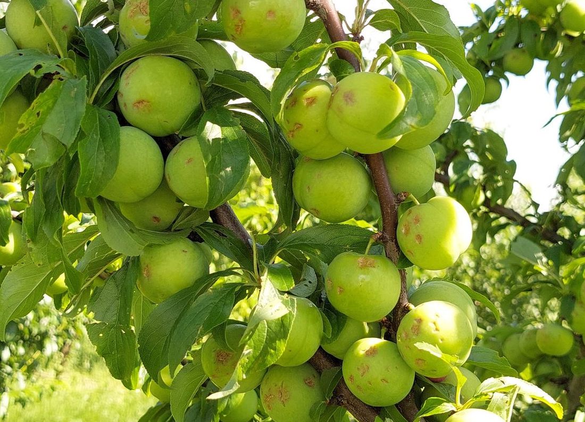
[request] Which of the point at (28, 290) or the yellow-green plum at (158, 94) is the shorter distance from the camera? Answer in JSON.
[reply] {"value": "yellow-green plum at (158, 94)"}
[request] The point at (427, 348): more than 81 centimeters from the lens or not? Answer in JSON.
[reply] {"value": false}
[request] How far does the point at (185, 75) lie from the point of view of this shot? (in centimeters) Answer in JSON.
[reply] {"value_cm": 46.2}
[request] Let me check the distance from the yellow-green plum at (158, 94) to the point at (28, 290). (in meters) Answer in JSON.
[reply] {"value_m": 0.152}
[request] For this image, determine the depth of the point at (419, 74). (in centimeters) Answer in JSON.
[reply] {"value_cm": 40.9}
